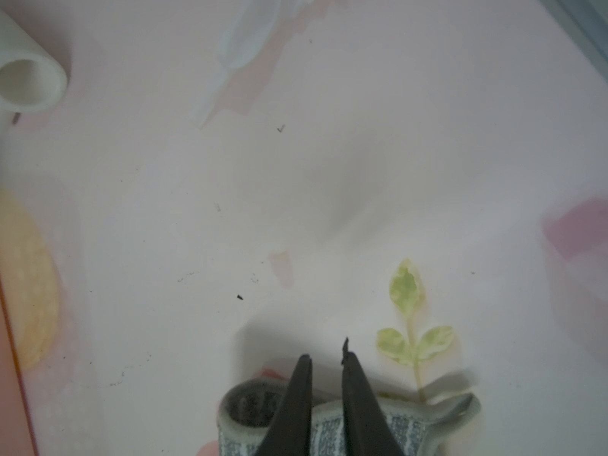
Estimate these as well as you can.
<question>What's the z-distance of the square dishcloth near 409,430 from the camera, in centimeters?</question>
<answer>13.3</answer>
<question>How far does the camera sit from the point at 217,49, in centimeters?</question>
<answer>13.7</answer>
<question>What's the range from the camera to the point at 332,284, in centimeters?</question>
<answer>14.2</answer>
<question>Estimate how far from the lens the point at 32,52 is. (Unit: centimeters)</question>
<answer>13.9</answer>
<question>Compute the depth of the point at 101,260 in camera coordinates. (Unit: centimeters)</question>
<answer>17.8</answer>
